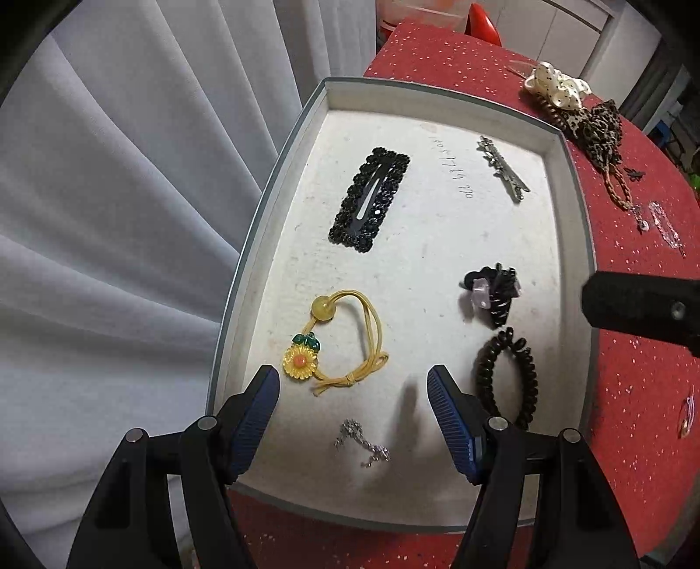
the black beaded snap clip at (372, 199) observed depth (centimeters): 16.6
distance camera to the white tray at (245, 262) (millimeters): 137
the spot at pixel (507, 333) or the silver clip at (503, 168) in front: spot at pixel (507, 333)
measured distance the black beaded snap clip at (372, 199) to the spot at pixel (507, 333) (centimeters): 11.9
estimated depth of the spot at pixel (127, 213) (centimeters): 18.5
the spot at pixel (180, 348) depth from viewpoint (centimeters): 35.8
